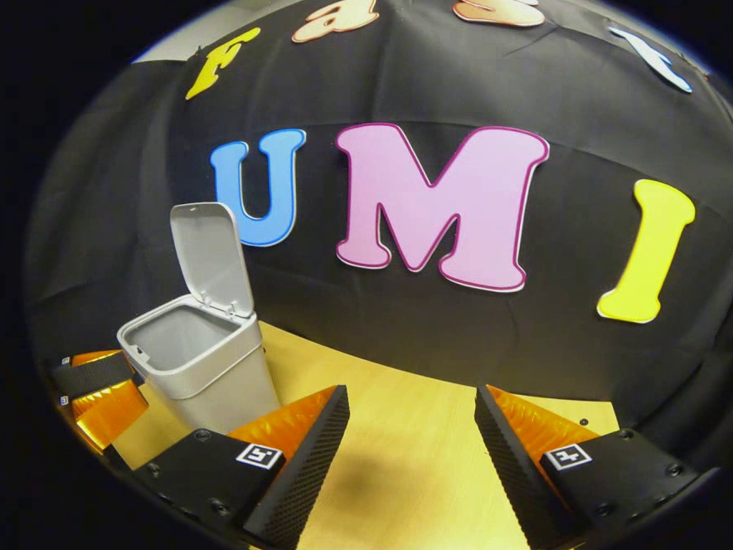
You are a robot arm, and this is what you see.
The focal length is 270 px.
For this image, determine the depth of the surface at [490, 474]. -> It's about 31.2 centimetres away.
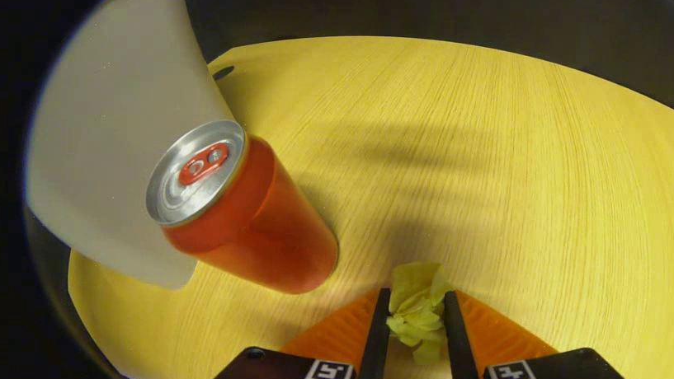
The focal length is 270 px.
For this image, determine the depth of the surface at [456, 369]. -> It's about 6.5 centimetres away.
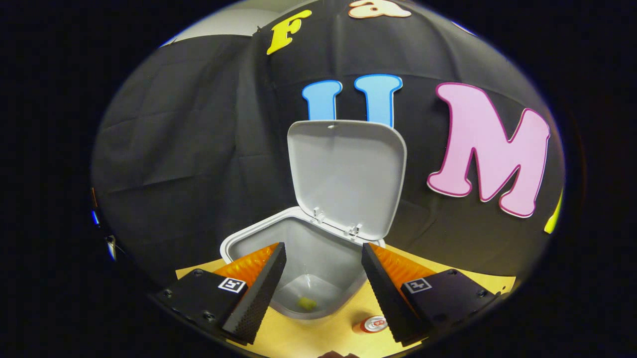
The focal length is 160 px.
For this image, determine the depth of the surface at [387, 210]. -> It's about 19.4 centimetres away.
